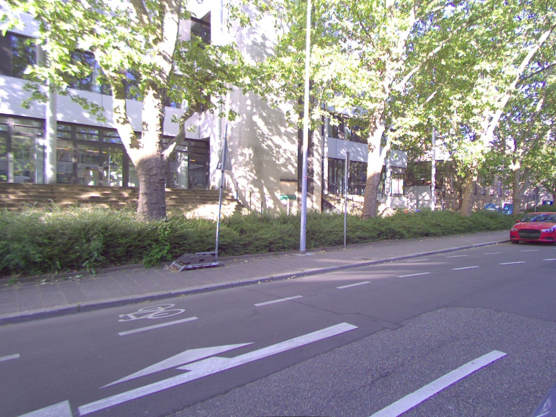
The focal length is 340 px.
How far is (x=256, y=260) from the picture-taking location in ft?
30.1

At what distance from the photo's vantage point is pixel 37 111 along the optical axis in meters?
17.4

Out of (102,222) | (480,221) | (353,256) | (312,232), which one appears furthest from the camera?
(480,221)

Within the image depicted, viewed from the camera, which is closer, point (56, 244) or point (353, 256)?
point (56, 244)

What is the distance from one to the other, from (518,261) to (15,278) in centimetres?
1201

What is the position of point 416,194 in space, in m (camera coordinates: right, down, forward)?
(18.64, -1.85, 45.57)

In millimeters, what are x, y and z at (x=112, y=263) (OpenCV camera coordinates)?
(-3584, 1153, 7724)

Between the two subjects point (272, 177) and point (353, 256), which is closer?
point (353, 256)

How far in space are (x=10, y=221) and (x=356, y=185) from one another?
23931 millimetres

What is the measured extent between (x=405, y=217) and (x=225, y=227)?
393 inches

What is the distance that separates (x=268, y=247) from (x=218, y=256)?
189cm

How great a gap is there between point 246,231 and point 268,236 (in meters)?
0.73

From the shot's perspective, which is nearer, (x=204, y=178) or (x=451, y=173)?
(x=204, y=178)

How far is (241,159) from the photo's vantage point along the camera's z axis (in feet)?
62.9

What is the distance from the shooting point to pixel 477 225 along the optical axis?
18.4m

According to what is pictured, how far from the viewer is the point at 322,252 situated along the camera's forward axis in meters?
10.6

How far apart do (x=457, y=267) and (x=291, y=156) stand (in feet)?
43.9

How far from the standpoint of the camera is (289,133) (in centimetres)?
2060

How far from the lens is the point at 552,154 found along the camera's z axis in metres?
25.4

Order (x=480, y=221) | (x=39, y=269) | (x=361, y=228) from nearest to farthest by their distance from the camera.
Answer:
(x=39, y=269) < (x=361, y=228) < (x=480, y=221)

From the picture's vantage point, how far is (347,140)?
101ft

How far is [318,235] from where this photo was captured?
11548 mm

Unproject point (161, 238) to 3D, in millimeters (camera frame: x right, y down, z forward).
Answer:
(-2669, 654, 8119)
